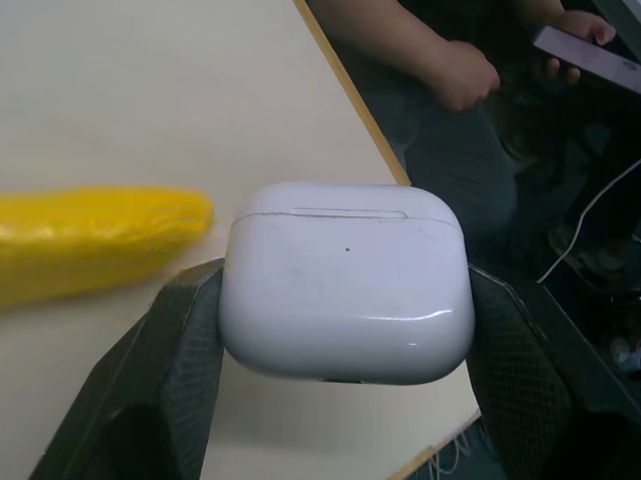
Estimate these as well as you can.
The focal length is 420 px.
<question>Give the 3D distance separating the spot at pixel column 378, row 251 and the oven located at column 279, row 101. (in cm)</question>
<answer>I can't spot any oven.</answer>
<question>I want to know how far the spot at pixel column 192, row 359 is from the camera. (in cm)</question>
<answer>6.8 cm</answer>
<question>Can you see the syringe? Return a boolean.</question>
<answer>false</answer>
<question>From where this photo was taken, how far away is the white rounded case located at column 345, row 283? (in cm)</question>
<answer>8.0 cm</answer>
